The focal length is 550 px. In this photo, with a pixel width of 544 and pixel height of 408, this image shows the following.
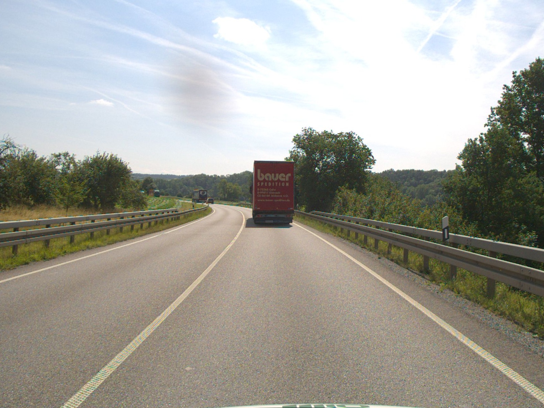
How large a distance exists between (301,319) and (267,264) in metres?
6.01

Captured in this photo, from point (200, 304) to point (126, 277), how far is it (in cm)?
321

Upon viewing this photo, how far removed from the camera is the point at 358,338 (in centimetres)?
604

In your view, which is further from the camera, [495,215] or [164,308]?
[495,215]

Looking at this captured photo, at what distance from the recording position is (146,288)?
374 inches

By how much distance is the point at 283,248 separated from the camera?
17.1m

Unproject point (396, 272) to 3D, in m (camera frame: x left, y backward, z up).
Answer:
(-2.61, -11.38, -1.37)

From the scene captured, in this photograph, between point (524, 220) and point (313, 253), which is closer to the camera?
point (313, 253)

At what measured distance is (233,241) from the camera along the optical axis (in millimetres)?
20007

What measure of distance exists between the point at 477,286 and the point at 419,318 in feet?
9.72

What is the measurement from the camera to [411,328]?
634 centimetres

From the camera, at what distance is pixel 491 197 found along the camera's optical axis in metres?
40.0

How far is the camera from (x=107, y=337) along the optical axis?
6.13 meters

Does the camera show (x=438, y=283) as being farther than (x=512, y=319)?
Yes

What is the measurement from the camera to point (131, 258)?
14.2 meters

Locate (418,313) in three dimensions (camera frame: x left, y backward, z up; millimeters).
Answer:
(-1956, -7280, -1398)

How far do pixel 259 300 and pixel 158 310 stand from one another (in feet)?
5.20

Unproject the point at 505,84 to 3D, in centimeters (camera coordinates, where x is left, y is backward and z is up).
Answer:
(-2407, -5545, 1170)

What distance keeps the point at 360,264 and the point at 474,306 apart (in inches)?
214

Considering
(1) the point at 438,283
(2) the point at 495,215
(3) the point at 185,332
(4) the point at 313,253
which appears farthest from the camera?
(2) the point at 495,215

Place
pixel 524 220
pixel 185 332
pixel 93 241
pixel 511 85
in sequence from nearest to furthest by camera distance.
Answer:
pixel 185 332 < pixel 93 241 < pixel 524 220 < pixel 511 85

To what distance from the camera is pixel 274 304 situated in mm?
7921

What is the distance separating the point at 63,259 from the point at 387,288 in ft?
28.0
